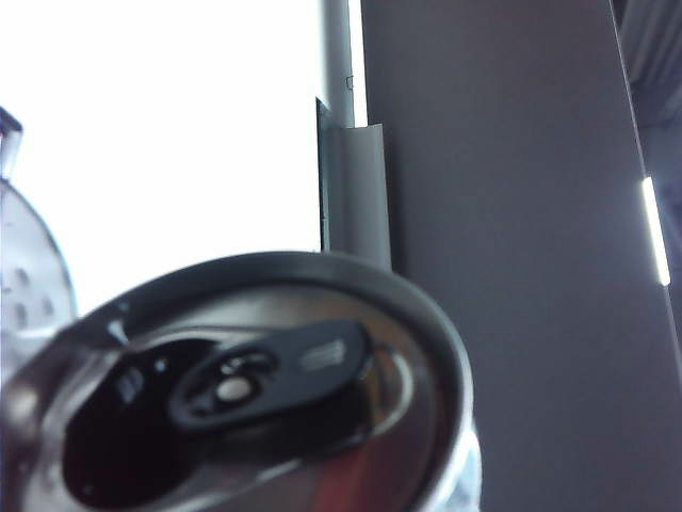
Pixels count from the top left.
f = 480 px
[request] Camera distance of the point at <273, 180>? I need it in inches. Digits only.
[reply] 17
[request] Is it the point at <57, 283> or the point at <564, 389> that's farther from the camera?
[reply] point at <564, 389>
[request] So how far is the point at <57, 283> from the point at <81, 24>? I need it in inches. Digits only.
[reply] 8
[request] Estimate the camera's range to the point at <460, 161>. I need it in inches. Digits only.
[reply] 23
